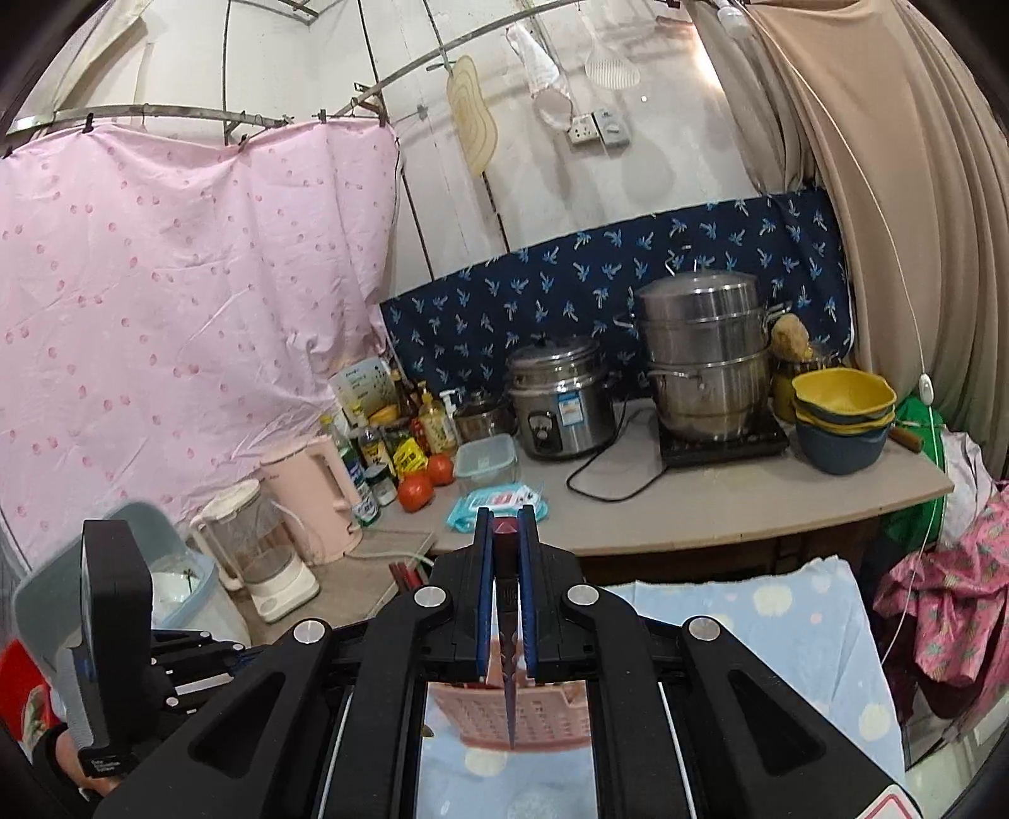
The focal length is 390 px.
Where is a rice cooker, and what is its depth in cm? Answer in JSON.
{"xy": [559, 382], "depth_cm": 85.9}
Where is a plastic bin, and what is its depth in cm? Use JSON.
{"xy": [489, 462], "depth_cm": 88.0}
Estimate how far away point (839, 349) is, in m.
0.709
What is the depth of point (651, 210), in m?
0.960
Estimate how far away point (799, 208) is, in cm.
69.3
